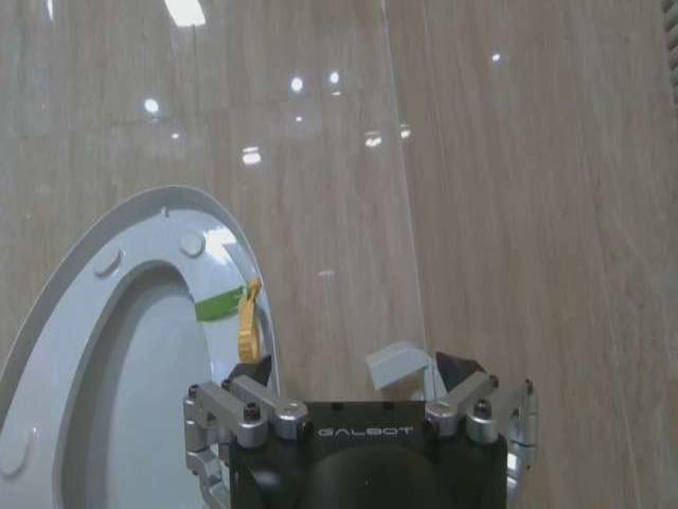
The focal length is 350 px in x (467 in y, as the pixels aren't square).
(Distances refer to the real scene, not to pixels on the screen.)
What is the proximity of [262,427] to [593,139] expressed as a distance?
0.31 m

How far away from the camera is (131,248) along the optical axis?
52.2 centimetres

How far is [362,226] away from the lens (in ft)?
2.72

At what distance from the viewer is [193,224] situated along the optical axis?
53.4cm

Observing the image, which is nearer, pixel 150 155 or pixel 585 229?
pixel 585 229

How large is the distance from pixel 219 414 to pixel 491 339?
450 mm

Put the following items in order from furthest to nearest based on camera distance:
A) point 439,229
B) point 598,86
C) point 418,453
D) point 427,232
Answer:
1. point 427,232
2. point 439,229
3. point 598,86
4. point 418,453

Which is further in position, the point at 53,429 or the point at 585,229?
the point at 53,429

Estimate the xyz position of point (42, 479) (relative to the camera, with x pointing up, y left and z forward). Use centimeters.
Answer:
(-20.3, 37.4, 42.2)

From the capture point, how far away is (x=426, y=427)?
0.13 metres

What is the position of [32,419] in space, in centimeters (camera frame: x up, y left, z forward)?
(-15.5, 40.9, 44.6)

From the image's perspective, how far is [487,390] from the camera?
0.496ft

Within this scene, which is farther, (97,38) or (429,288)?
(97,38)

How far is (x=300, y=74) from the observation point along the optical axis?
85.3 cm

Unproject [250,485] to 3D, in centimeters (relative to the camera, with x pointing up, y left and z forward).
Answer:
(-5.4, 3.1, 11.1)

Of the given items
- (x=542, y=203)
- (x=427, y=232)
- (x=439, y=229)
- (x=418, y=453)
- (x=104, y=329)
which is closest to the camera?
(x=418, y=453)

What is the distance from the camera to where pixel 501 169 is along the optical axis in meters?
0.42

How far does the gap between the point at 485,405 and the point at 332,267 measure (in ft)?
2.28

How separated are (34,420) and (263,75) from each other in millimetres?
672

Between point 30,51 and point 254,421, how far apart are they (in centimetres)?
110.2

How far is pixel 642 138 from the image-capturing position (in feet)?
0.79

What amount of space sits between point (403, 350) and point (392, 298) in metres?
0.15

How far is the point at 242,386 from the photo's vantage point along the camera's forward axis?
15.1 centimetres
